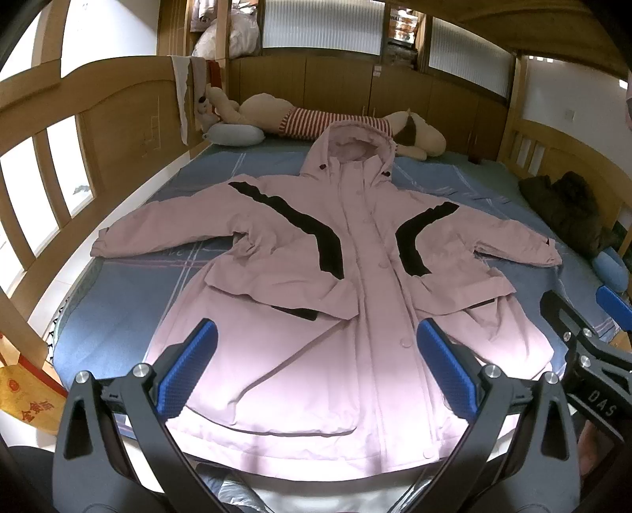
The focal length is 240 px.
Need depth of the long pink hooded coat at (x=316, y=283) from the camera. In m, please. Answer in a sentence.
Seen from the camera, the long pink hooded coat at (x=316, y=283) lies at a depth of 0.326 metres.
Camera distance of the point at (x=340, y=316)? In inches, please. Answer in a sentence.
Measured from the camera, the point at (x=340, y=316) is 11.5 inches away.
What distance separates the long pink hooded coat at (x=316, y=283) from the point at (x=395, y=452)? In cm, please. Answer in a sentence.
A string stretched from the long pink hooded coat at (x=316, y=283) to the point at (x=395, y=452) would measure 23.8 centimetres.
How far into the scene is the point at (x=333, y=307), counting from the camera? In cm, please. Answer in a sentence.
The point at (x=333, y=307) appears at a camera distance of 29.9 centimetres.
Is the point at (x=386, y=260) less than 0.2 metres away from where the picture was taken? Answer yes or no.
No.
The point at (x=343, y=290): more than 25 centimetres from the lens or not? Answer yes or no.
Yes.
